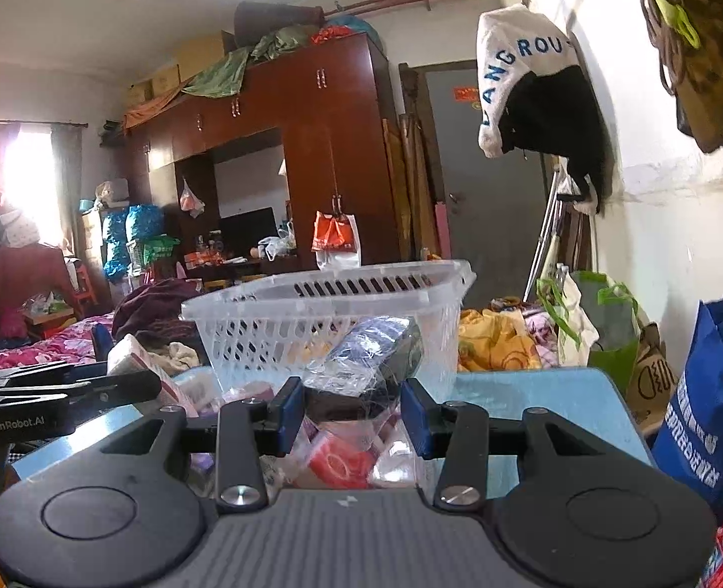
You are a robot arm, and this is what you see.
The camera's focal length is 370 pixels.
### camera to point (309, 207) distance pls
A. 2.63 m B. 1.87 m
A.

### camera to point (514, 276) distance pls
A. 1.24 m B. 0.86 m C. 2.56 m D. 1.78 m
C.

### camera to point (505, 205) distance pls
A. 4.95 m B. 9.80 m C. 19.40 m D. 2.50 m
D.

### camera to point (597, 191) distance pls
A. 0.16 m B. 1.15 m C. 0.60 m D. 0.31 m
B.

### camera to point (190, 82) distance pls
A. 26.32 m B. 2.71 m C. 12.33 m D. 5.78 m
B.

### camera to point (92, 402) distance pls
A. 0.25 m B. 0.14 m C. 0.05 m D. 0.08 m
B.

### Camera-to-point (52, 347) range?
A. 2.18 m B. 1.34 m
B.

